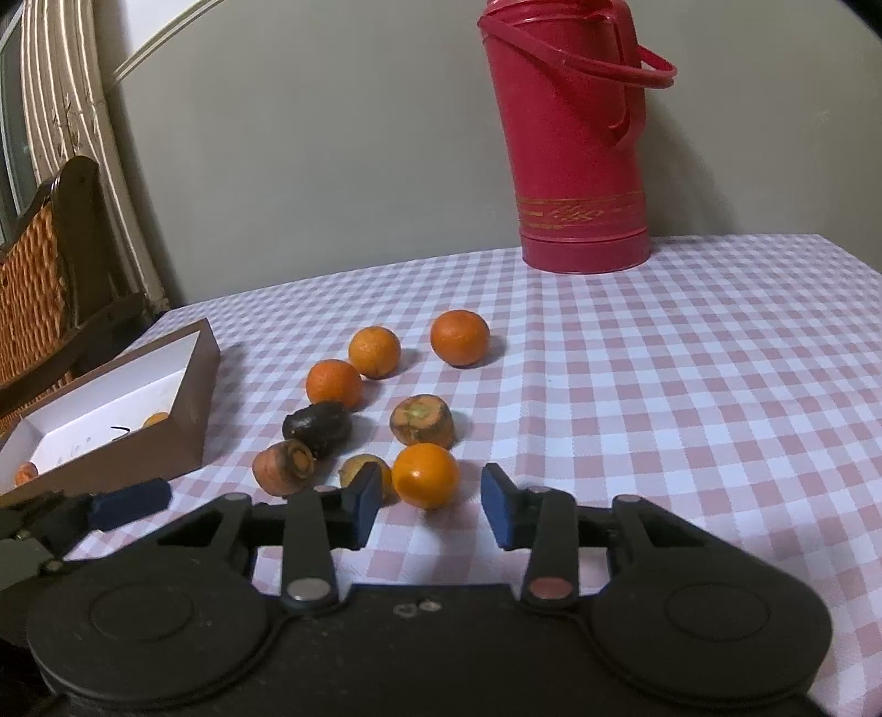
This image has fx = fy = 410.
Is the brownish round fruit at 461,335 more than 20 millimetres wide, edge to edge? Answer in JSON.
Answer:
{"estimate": true}
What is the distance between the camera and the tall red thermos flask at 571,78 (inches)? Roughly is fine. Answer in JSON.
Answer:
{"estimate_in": 11}
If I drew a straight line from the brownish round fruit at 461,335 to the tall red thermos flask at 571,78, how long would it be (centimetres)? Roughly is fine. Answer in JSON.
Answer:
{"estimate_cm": 26}
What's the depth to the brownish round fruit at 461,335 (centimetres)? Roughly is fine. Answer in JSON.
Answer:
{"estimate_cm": 28}
